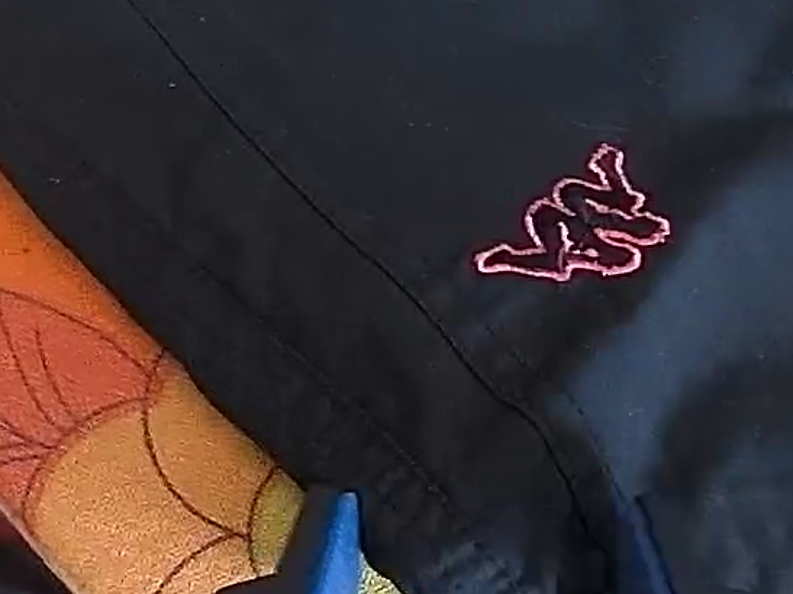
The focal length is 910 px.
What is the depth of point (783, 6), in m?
0.186
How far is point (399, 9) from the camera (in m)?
0.176
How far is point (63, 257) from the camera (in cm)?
14.4
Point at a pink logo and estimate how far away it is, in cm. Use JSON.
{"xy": [598, 228], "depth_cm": 15.7}
